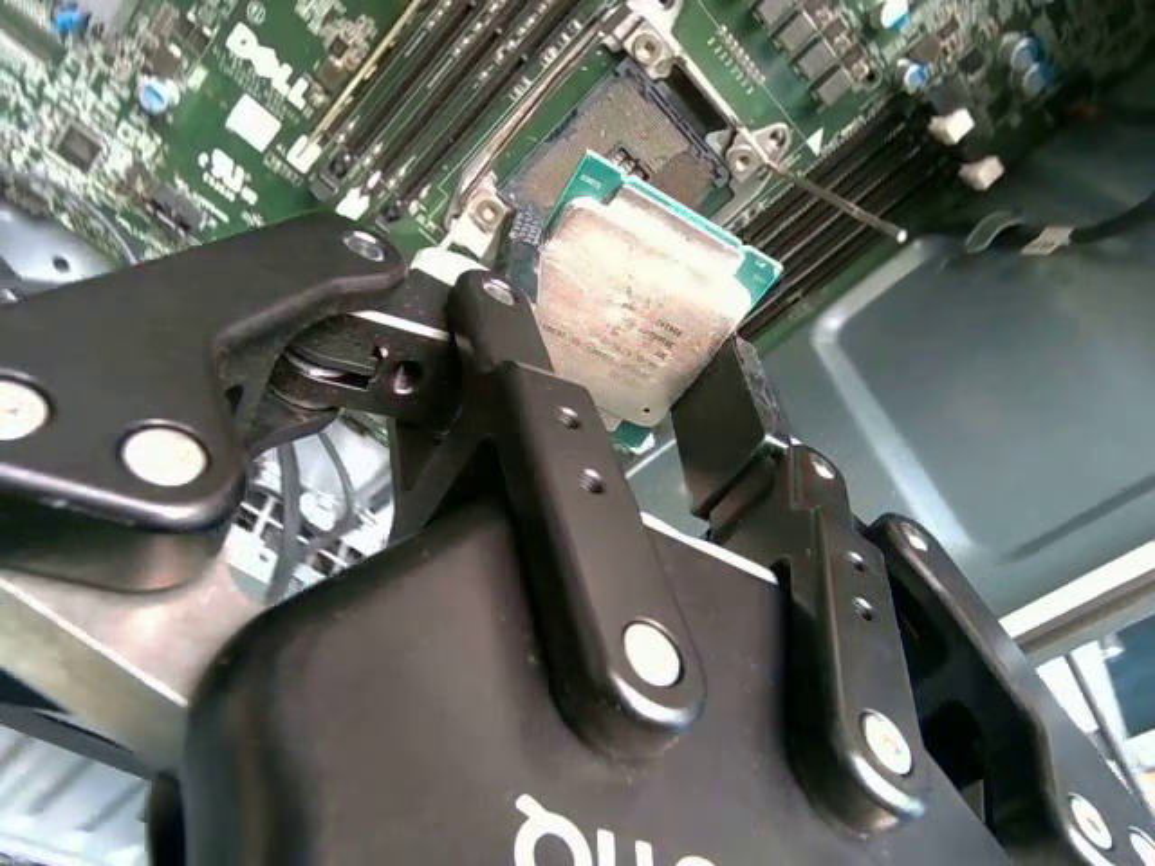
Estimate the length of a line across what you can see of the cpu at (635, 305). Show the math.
Physical size ≈ 4.5 cm
Endpoints: (540, 243), (712, 356)
Apparent size = √((712 - 540)² + (356 - 243)²) = 206 px
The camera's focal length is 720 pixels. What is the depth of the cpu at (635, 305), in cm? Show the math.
Distance from the camera = focal length × physical size / apparent size = 720 × 4.5 / 206 = 15.7 cm
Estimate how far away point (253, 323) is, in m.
0.081
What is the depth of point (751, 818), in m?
0.065
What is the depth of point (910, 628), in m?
0.114
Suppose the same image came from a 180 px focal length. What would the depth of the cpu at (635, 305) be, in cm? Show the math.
Distance from the camera = focal length × physical size / apparent size = 180 × 4.5 / 206 = 3.9 cm
